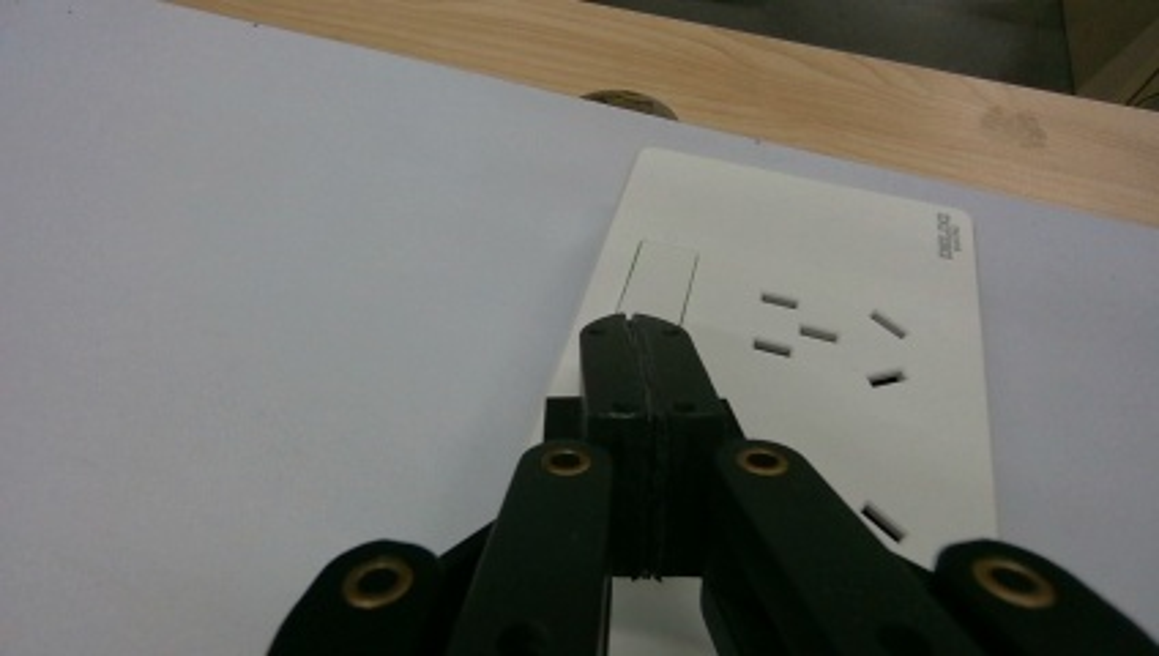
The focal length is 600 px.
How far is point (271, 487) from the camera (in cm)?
13.2
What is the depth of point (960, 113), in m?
0.239
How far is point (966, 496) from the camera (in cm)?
10.7
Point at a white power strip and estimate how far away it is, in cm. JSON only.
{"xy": [810, 274], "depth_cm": 13.5}
